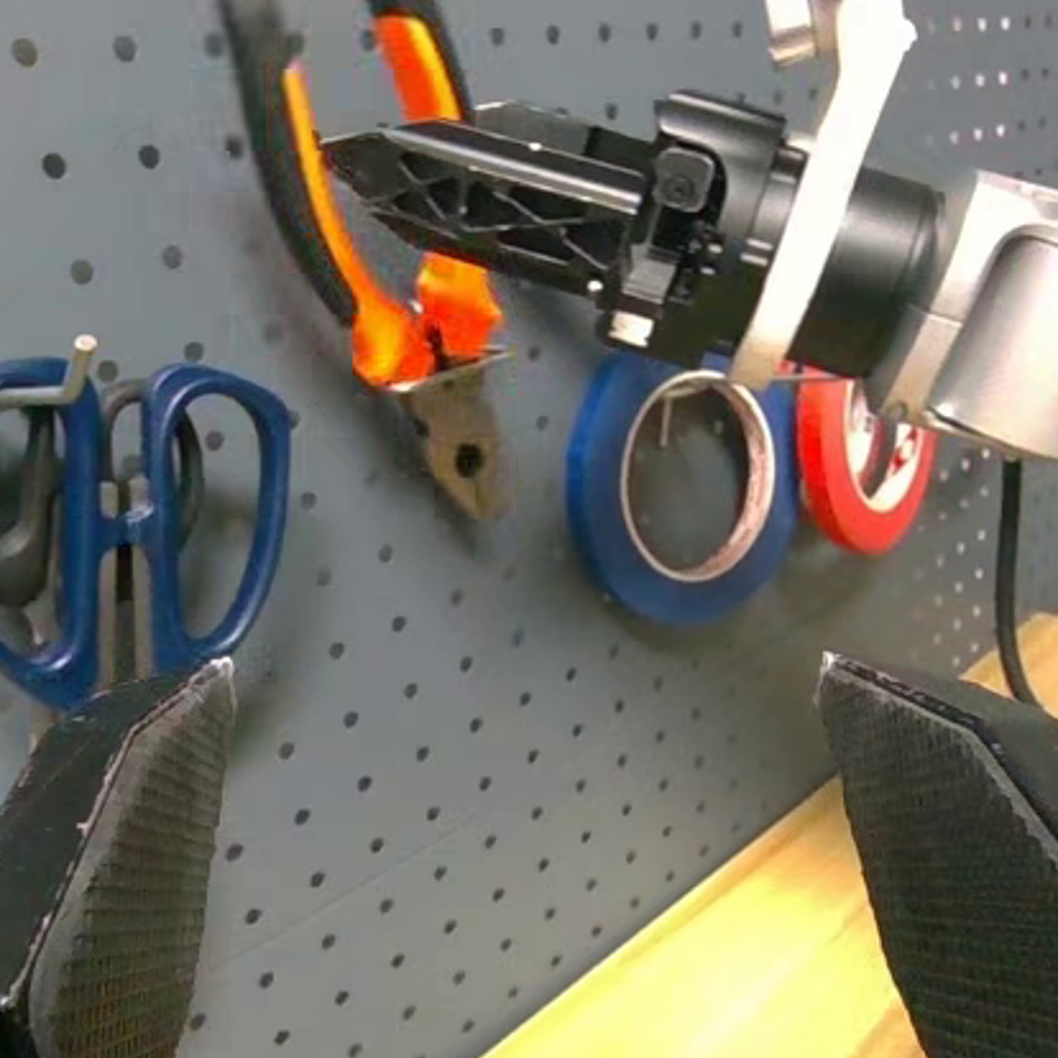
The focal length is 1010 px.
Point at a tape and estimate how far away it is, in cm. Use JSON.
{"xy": [629, 384], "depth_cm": 35.3}
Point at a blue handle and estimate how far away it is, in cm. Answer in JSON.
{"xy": [175, 389], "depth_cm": 22.7}
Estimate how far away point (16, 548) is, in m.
0.221
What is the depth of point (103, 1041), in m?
0.069
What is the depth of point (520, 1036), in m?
0.395
